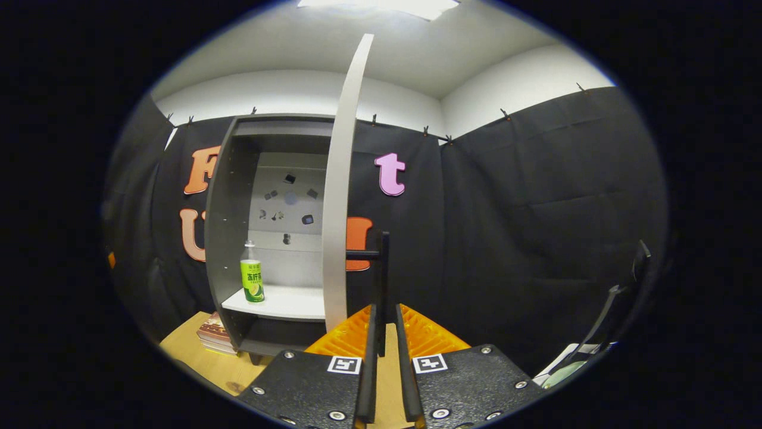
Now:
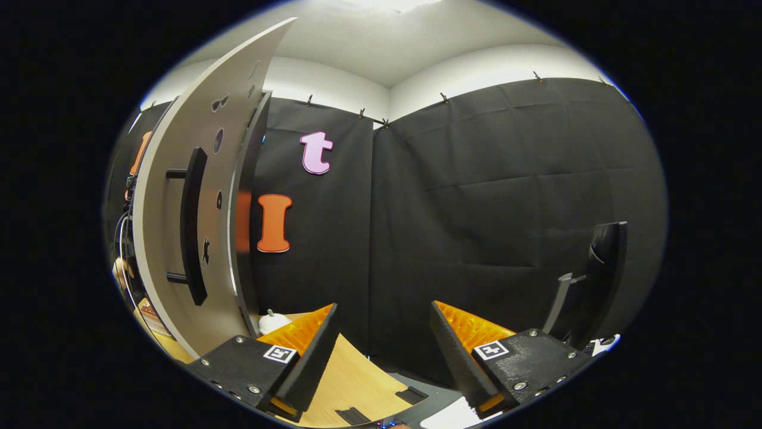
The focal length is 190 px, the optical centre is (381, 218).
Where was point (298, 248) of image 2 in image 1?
[378, 266]
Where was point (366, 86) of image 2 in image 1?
[418, 100]
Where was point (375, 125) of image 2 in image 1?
[440, 142]
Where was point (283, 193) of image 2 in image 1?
[364, 215]
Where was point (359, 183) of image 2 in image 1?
[433, 202]
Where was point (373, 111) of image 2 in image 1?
[433, 126]
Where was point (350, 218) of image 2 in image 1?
[427, 237]
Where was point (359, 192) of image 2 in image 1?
[434, 211]
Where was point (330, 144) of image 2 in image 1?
[402, 165]
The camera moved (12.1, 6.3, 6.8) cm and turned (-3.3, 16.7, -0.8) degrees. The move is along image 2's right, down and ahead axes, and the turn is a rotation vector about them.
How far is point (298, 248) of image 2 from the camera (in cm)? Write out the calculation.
Same point in image 1: (378, 266)
Lens distortion: too large to triangulate
Depth ≈ 87.7 cm
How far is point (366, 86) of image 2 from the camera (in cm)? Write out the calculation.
Same point in image 1: (418, 100)
Lens distortion: too large to triangulate
Depth ≈ 188.7 cm
